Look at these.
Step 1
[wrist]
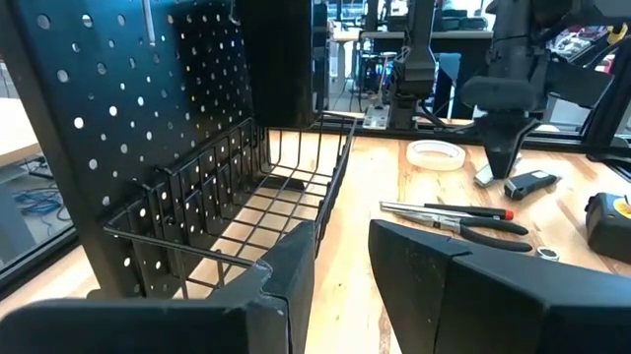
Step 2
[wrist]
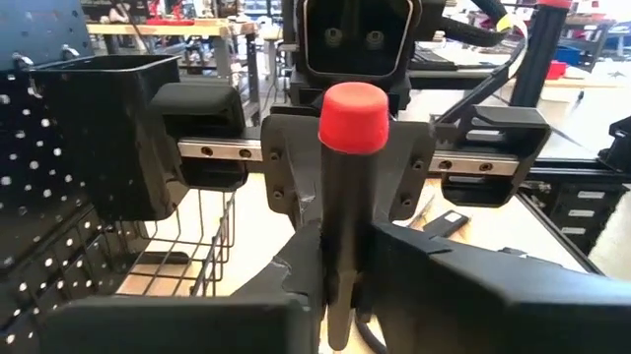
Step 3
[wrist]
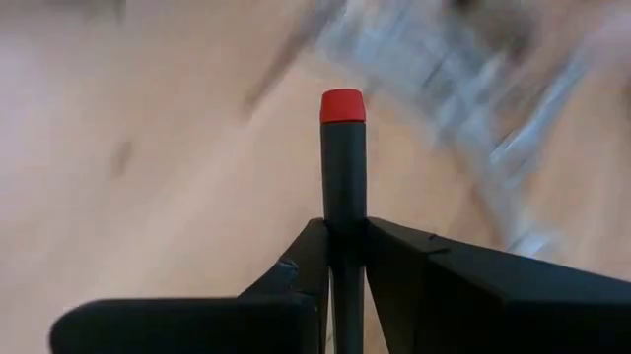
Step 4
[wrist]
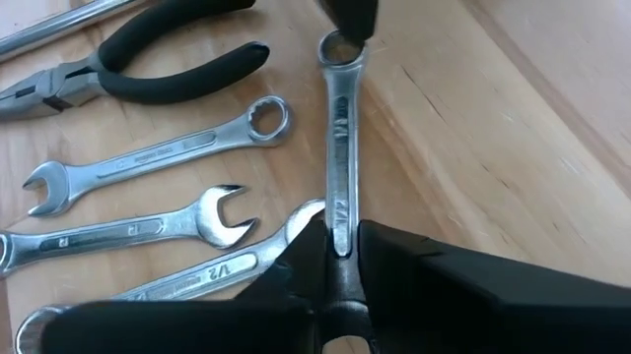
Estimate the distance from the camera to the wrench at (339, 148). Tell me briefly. 0.113 meters, roughly.
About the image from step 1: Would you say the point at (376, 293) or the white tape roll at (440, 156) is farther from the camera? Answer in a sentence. The more distant is the white tape roll at (440, 156).
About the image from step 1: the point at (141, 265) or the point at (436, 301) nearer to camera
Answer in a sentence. I'd say the point at (436, 301).
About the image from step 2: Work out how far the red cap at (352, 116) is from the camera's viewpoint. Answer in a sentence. The red cap at (352, 116) sits about 0.069 meters away.
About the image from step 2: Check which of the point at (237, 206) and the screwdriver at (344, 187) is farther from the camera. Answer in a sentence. I think the point at (237, 206).
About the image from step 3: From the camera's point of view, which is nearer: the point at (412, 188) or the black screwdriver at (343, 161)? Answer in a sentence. It looks like the black screwdriver at (343, 161) is nearer.
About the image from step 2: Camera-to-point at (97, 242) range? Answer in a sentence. I'd say 0.300 meters.
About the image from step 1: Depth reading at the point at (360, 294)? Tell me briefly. Roughly 0.310 meters from the viewpoint.
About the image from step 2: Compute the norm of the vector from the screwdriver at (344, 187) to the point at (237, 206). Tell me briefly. Roughly 0.479 meters.
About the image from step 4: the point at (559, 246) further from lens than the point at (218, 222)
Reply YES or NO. NO
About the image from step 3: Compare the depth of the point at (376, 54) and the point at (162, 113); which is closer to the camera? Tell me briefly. Looks like the point at (162, 113).
